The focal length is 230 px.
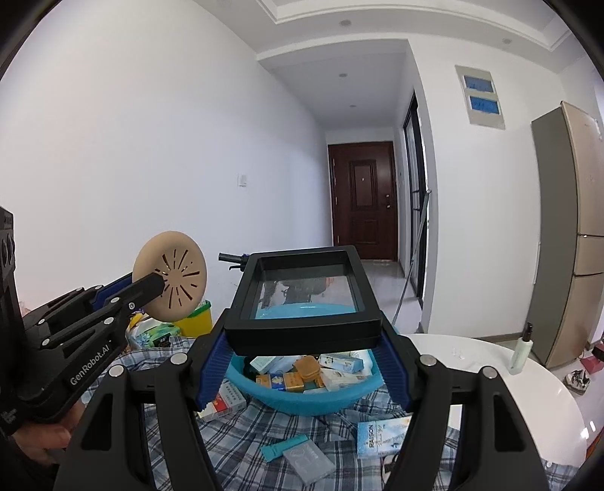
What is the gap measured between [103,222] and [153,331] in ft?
1.44

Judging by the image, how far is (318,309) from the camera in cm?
10.0

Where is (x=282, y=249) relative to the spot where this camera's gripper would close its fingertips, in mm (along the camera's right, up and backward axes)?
(-166, 64, -1992)

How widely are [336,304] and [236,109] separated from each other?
1.61m

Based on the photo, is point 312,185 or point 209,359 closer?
point 209,359

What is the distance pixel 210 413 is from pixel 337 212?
13.598 feet

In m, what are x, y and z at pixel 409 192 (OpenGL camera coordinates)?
(1.513, 0.836, -2.934)

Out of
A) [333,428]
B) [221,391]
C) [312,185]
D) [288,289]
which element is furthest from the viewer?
[312,185]

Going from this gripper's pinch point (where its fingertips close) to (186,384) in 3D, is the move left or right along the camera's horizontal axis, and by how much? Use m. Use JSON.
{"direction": "left", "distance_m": 0.039}

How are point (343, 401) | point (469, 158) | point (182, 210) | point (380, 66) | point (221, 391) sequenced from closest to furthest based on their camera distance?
1. point (343, 401)
2. point (221, 391)
3. point (182, 210)
4. point (469, 158)
5. point (380, 66)

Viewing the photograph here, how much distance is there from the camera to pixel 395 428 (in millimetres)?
232

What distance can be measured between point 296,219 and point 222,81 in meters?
1.60

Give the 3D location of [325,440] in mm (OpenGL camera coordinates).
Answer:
(37, -275, -257)

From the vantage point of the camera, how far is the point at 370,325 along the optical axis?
8.8cm

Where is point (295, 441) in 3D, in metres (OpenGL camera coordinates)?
(-0.009, -0.273, -0.254)

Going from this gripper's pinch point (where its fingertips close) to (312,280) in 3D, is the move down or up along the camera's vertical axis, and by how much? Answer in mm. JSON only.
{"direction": "up", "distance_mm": 21}

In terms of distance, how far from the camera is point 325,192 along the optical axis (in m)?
3.77

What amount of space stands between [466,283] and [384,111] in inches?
108.37

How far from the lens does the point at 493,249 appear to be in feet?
3.99

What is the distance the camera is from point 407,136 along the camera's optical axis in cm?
264.7

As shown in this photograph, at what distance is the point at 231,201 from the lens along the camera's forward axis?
1.35 m

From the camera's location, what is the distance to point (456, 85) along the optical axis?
3.405 feet

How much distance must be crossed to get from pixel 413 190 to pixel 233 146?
2.31 meters

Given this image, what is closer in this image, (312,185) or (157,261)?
(157,261)

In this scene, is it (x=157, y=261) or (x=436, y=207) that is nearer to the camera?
(x=157, y=261)

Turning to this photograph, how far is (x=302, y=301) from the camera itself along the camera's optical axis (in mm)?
108

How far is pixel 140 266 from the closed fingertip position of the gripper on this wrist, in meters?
0.13
